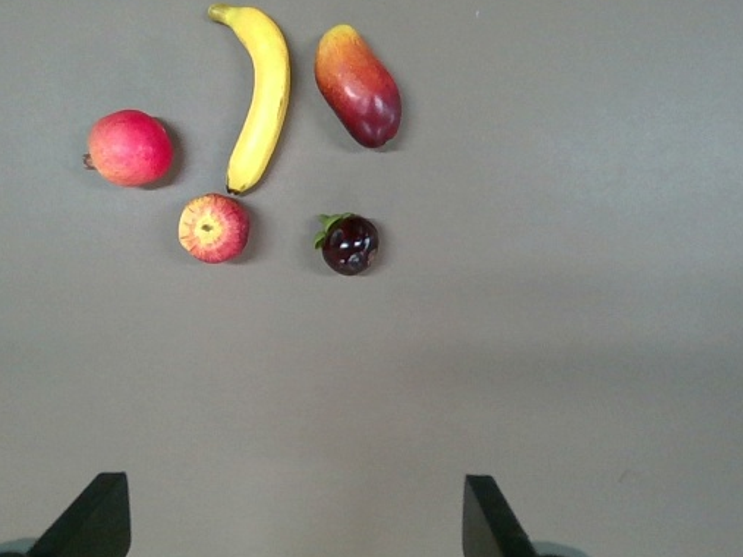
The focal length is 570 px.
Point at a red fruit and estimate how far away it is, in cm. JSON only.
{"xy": [129, 144], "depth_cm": 54.3}
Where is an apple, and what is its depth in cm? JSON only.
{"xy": [214, 220], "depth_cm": 55.4}
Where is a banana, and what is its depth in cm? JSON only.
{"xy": [260, 34], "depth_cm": 55.3}
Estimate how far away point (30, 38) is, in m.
0.60
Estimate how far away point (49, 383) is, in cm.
65.2
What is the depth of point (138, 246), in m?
0.62
